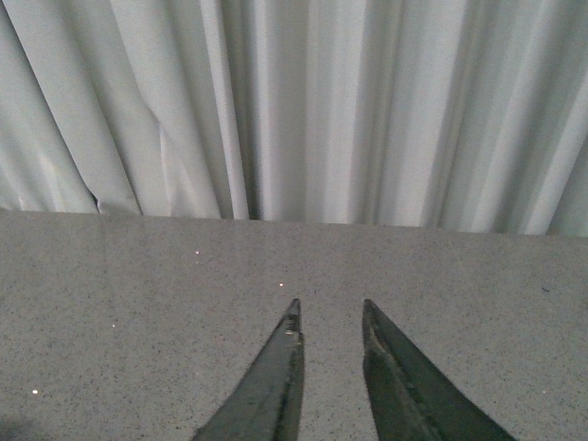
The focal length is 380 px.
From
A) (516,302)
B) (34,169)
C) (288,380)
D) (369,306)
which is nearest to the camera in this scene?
(288,380)

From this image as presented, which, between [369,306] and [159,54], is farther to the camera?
[159,54]

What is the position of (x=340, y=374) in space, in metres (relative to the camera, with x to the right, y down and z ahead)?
(0.051, 0.169, 0.411)

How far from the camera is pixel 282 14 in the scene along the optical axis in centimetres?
53.3

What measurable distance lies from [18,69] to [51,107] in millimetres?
67

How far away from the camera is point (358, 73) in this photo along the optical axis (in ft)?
1.83

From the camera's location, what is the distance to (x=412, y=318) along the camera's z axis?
1.588 feet

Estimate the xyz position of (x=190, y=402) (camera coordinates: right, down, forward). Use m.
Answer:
(-0.106, 0.187, 0.381)

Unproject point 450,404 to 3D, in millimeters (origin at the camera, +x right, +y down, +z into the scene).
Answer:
(26, 31, 63)

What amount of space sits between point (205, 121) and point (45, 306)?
14.21 inches

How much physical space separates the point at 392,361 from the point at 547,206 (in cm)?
70.1

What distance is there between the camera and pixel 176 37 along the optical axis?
1.819 ft

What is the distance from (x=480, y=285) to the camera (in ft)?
1.77

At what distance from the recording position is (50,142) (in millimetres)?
644

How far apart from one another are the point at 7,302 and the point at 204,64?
0.44 m

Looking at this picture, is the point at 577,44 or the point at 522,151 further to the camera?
the point at 522,151

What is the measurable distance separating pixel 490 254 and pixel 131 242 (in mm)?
594

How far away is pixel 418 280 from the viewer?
551 mm

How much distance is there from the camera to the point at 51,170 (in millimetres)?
689

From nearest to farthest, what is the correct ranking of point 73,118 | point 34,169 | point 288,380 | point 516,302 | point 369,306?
point 288,380 < point 369,306 < point 516,302 < point 73,118 < point 34,169

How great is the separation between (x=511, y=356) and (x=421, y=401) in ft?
1.47

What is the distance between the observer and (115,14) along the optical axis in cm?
51.9
